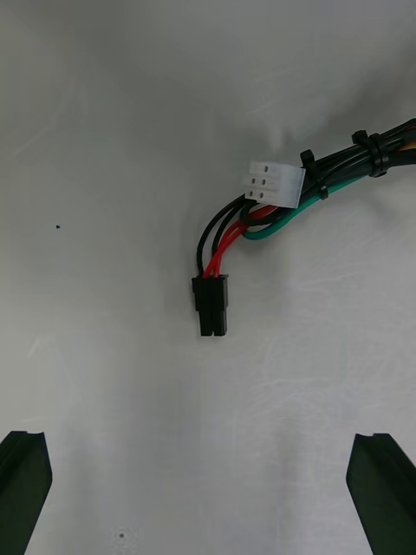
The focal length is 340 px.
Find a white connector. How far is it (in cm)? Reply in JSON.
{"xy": [285, 186], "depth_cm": 11.6}
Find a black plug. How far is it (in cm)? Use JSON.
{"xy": [211, 299], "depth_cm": 14.4}
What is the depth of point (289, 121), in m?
0.14
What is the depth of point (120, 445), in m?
0.17
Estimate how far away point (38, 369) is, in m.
0.16
